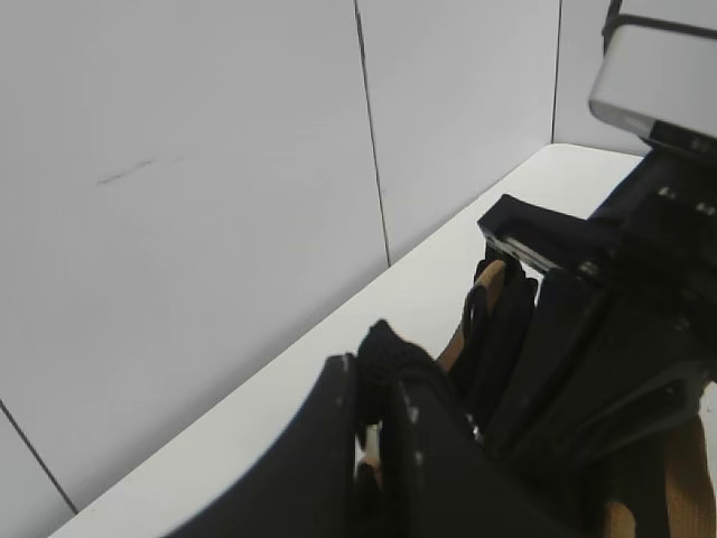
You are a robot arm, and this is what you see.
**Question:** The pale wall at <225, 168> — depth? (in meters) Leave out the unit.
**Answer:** 0.455

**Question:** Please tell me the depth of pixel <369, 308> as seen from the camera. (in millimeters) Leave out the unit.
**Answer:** 591

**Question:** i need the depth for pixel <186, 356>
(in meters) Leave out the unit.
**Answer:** 0.482

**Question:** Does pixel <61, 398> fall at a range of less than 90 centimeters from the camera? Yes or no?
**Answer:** Yes.

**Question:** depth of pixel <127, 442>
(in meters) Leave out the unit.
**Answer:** 0.462

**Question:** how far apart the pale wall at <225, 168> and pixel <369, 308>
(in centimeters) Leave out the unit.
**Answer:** 22.3

